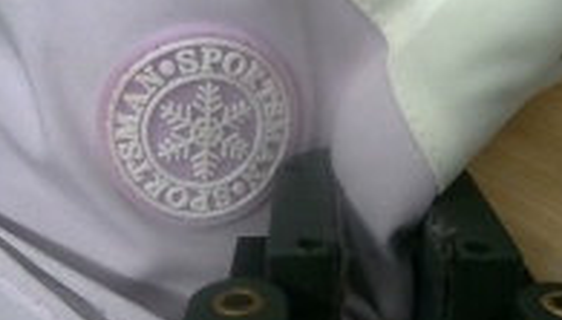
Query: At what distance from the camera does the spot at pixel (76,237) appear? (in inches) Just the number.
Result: 3.7
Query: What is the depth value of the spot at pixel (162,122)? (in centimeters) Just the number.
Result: 8.8
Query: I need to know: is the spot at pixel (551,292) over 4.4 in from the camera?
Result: no
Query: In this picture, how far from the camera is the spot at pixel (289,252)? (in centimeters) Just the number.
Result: 7.4
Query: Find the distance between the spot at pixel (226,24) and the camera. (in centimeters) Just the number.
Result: 8.5
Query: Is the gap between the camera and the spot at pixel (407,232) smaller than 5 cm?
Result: no
